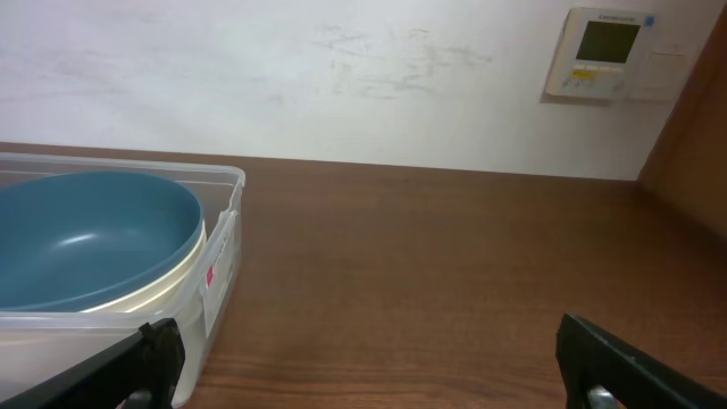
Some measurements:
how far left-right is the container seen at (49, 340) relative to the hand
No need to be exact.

16 cm left

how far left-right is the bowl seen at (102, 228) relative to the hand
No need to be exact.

23 cm left

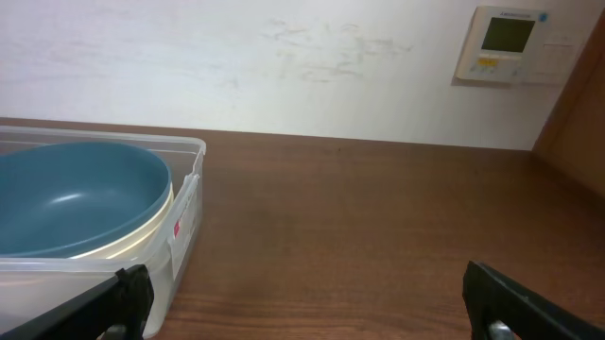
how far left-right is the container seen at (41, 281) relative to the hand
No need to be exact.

16 cm left

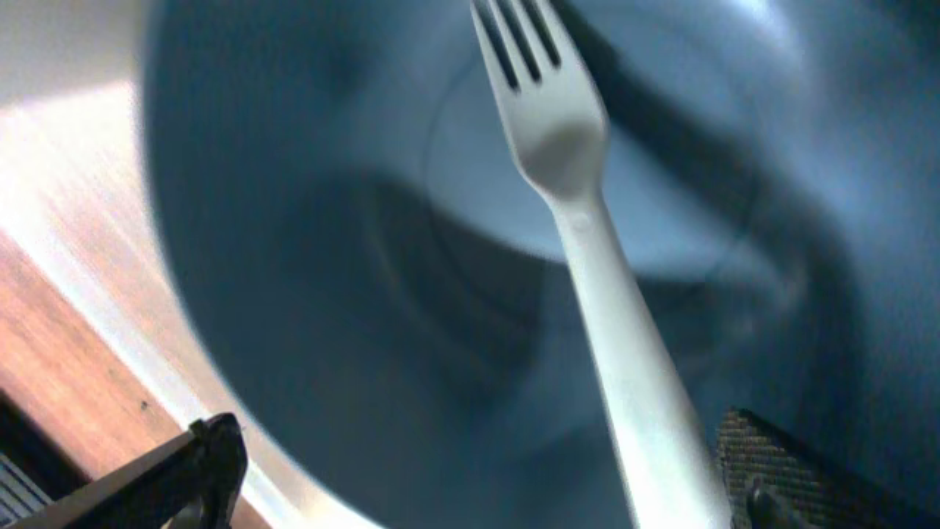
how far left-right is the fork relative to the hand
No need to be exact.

2 cm right

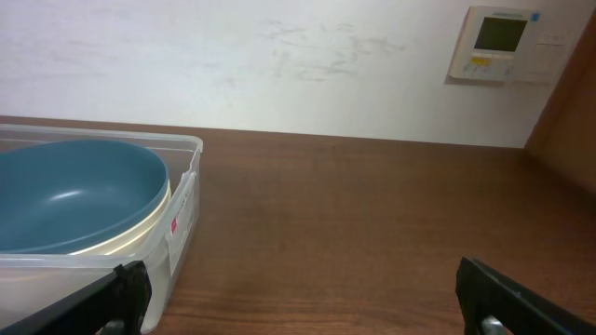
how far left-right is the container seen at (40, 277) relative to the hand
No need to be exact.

16 cm left

